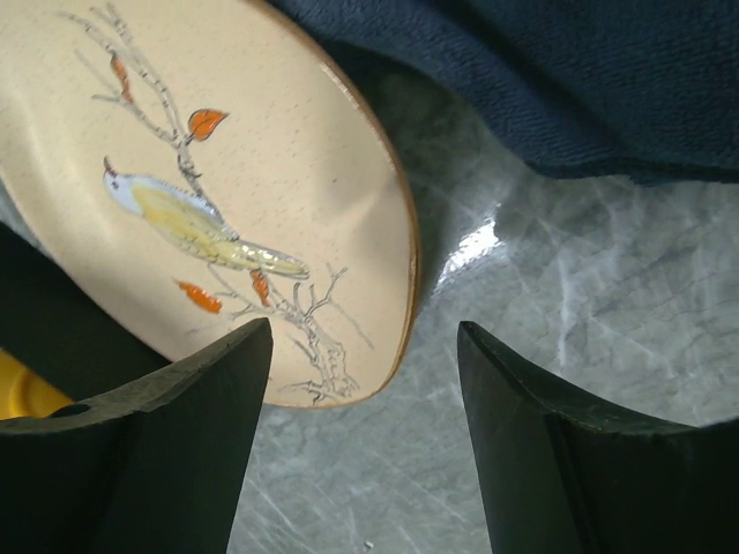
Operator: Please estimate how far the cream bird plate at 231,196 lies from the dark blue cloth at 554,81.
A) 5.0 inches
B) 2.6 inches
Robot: A
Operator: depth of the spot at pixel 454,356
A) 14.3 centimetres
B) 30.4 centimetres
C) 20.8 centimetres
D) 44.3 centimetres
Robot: C
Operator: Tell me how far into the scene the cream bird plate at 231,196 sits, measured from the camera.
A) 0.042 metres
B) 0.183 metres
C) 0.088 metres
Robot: B
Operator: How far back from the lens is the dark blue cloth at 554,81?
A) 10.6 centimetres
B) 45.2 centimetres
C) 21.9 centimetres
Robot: A
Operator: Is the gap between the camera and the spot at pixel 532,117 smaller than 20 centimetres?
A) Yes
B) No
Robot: A
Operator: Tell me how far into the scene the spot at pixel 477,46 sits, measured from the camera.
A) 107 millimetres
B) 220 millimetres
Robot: A
